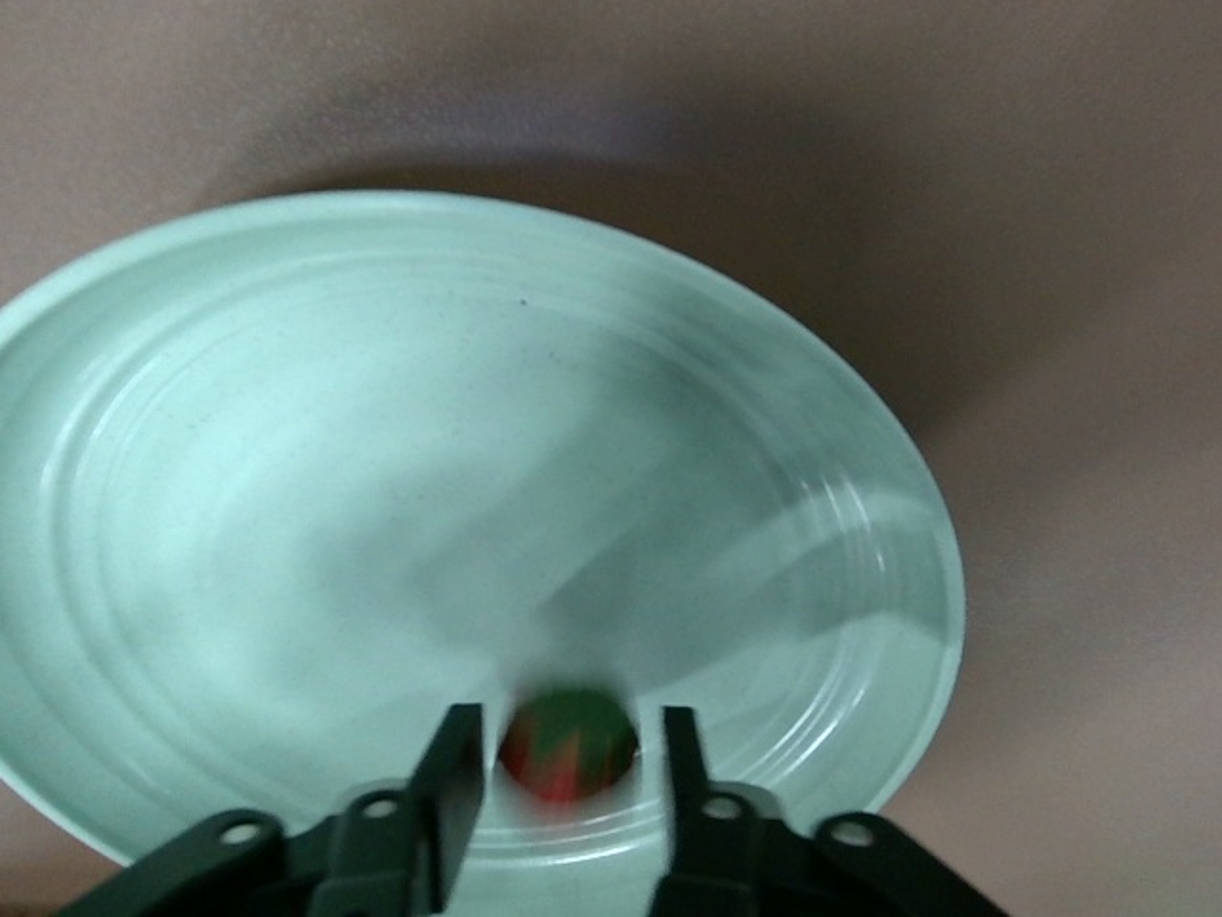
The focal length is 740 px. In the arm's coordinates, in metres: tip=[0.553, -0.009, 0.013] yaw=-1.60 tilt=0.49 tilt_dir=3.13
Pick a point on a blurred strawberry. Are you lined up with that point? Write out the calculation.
Blurred strawberry: pixel (568, 742)
Spot straight below the gripper: (570, 746)
Error right in the image: about 0.001 m
Error up in the image: about 0.015 m
Image right, in the arm's axes = (cos(yaw), sin(yaw)) = (cos(-1.60), sin(-1.60)) = (-0.029, -1.000)
Image up, in the arm's axes = (-sin(yaw), cos(yaw)) = (1.000, -0.029)
Move = error right * image right + error up * image up = 0.001 * (-0.029, -1.000) + 0.015 * (1.000, -0.029) = (0.015, -0.001) m
Goal = tip + move = (0.553, -0.009) + (0.015, -0.001) = (0.568, -0.010) m
Length of the move = sqrt(0.015^2 + (-0.001)^2) = 0.015 m
Lined up (within 0.02 m)? 0.015 < 0.02, so yes
